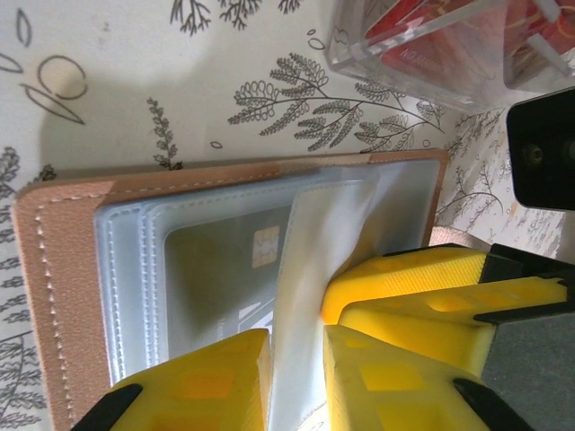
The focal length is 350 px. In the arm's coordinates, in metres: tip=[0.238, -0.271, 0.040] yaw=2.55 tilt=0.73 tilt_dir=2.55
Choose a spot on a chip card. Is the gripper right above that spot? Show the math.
Chip card: at (257, 247)
Spot straight below the gripper: (248, 304)
Error right in the picture ≈ 0.004 m
Error up in the picture ≈ 0.019 m
Picture right, in the arm's axes = (cos(yaw), sin(yaw)) = (cos(2.55), sin(2.55)) = (-0.830, 0.558)
Picture up, in the arm's axes = (-sin(yaw), cos(yaw)) = (-0.558, -0.830)
Move = error right × picture right + error up × picture up = 0.004 × (-0.830, 0.558) + 0.019 × (-0.558, -0.830) = (-0.014, -0.014) m
New position = tip + move = (0.238, -0.271) + (-0.014, -0.014) = (0.224, -0.285) m
Distance to move = √((-0.014)² + (-0.014)²) = 0.01980 m
Lined up (within 0.02 m)? 0.01980 < 0.02, so yes
